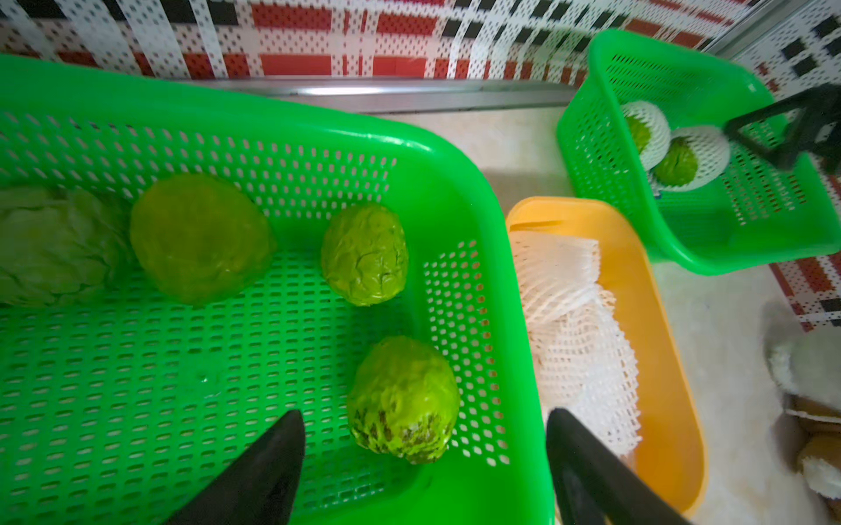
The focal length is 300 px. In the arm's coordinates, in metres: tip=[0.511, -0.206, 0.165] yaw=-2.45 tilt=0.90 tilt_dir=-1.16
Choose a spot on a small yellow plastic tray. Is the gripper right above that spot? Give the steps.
Small yellow plastic tray: pixel (660, 319)
Where the gripper would land: (378, 409)
Error right in the image ~ 0.257 m
Error up in the image ~ 0.064 m
Image right, in the arm's axes = (cos(yaw), sin(yaw)) = (cos(-2.45), sin(-2.45)) = (-0.770, -0.638)
Image up, in the arm's axes = (-sin(yaw), cos(yaw)) = (0.638, -0.770)
Move = error right * image right + error up * image up = 0.257 * (-0.770, -0.638) + 0.064 * (0.638, -0.770) = (-0.157, -0.213) m
Target = tip + move = (0.511, -0.206) + (-0.157, -0.213) = (0.354, -0.419) m
Length of the move = sqrt((-0.157)**2 + (-0.213)**2) = 0.265 m
Lined up (within 0.02 m)? 0.265 >= 0.02, so no
